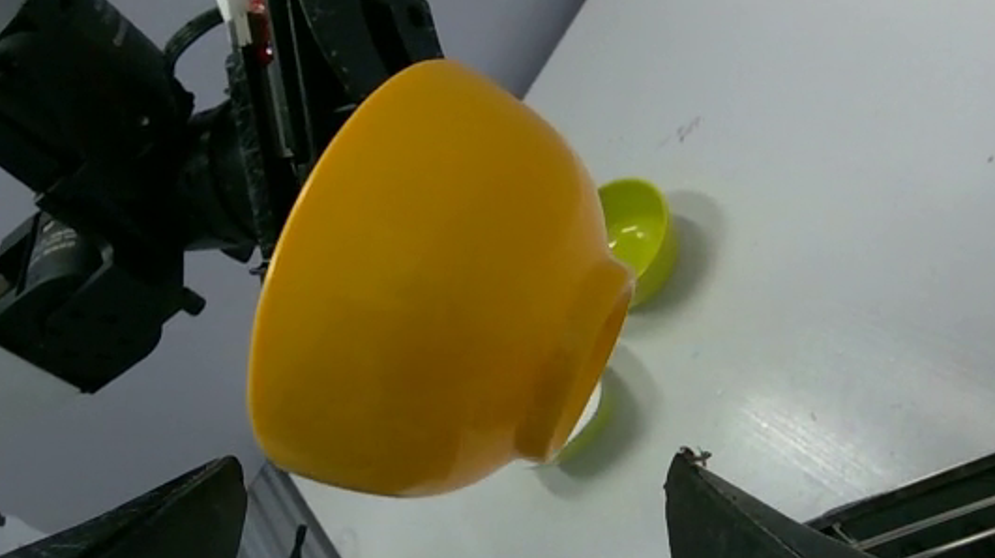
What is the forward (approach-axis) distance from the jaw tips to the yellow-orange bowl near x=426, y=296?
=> 2.0 centimetres.
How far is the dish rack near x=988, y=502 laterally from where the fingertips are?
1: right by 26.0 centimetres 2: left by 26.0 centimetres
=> 1
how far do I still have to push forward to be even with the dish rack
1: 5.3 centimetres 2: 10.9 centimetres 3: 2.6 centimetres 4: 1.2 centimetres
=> 2
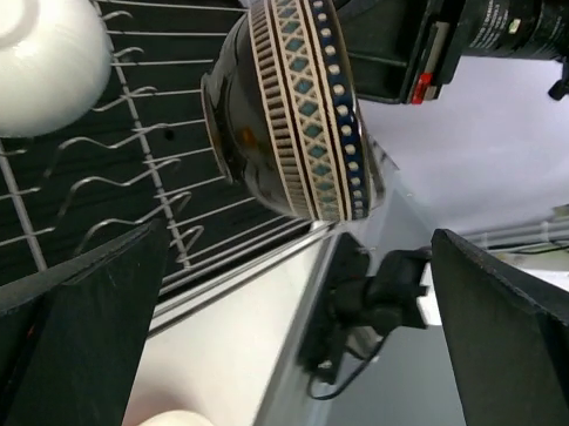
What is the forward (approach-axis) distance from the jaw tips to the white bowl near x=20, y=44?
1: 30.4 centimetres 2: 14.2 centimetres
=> 2
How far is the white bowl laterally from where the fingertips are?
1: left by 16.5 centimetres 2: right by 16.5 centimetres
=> 1
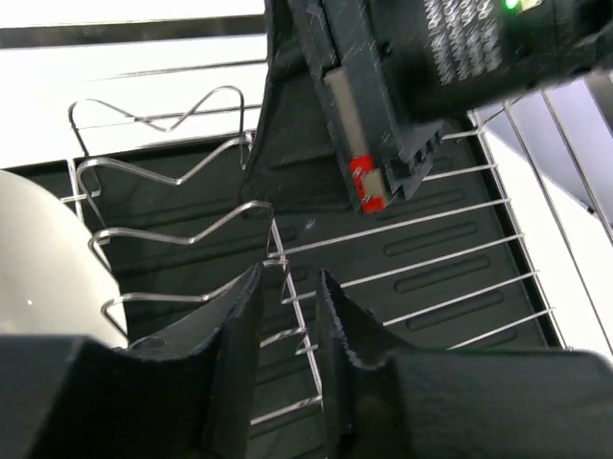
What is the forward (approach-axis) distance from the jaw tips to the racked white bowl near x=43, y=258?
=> 3.5 centimetres.
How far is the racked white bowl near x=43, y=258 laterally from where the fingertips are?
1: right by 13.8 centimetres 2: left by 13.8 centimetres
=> 2
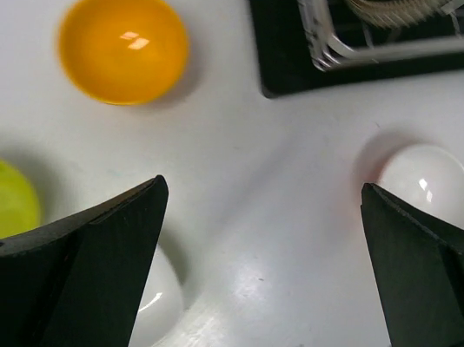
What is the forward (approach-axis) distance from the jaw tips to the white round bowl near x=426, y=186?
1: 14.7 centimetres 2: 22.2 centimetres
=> 1
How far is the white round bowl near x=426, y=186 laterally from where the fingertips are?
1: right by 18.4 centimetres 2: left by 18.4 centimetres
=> 1
